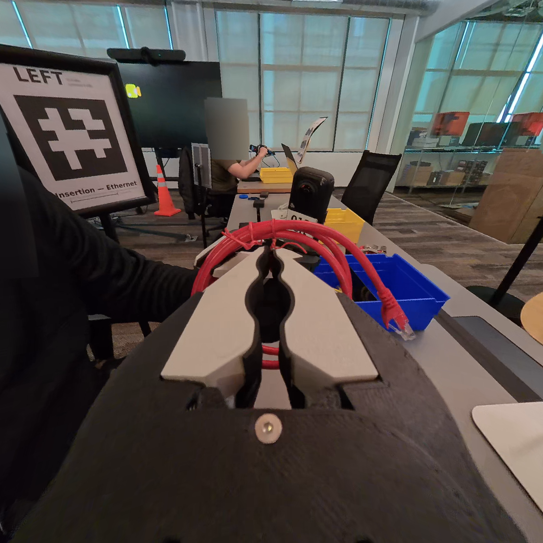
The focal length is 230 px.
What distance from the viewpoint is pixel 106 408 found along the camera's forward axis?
2.21 inches

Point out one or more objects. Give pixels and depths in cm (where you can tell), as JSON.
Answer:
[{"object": "grey table", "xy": [440, 367], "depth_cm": 44.9}, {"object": "coil", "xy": [294, 228], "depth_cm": 14.6}, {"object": "thin red twist tie", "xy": [274, 235]}, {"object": "blue bin", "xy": [411, 282], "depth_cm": 58.2}, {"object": "black sleeve", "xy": [88, 279], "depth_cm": 33.9}, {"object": "yellow bin", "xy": [344, 223], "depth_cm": 93.2}]

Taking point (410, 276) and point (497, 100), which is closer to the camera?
point (410, 276)

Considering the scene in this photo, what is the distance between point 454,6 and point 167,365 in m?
5.37

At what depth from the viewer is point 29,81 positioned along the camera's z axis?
16.90 inches

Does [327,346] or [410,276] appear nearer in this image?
[327,346]

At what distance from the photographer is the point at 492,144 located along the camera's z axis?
4.28 metres

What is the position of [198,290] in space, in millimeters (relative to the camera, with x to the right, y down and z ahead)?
(-49, 13, 152)

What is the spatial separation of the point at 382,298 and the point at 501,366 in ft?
1.64

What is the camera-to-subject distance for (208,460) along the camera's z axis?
0.04 metres

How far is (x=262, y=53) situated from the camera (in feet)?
13.21

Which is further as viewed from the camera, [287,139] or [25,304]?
[287,139]

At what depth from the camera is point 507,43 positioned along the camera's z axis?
3864 mm

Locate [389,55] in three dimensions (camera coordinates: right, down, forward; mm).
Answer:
(2131, -3922, 4132)

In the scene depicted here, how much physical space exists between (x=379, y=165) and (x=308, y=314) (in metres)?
1.80

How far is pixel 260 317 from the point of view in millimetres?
226

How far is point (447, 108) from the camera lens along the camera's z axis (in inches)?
169.74

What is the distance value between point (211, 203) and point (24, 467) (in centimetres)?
231.8
